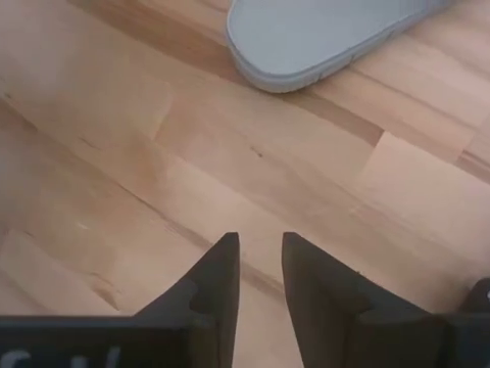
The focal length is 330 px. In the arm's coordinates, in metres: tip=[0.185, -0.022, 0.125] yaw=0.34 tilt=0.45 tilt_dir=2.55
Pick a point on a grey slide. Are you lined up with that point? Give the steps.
Grey slide: at (317, 36)
Going straight down, the gripper lands at: (299, 210)
Gap right in the image ~ 0.014 m
Gap up in the image ~ 0.114 m
Image right, in the arm's axes = (cos(yaw), sin(yaw)) = (cos(0.34), sin(0.34)) = (0.943, 0.333)
Image up, in the arm's axes = (-sin(yaw), cos(yaw)) = (-0.333, 0.943)
Move = gap right * image right + gap up * image up = 0.014 * (0.943, 0.333) + 0.114 * (-0.333, 0.943) = (-0.025, 0.112) m
Goal = tip + move = (0.185, -0.022) + (-0.025, 0.112) = (0.160, 0.090) m
Distance to move = sqrt((-0.025)**2 + 0.112**2) = 0.115 m
Lined up (within 0.02 m)? 0.115 >= 0.02, so no
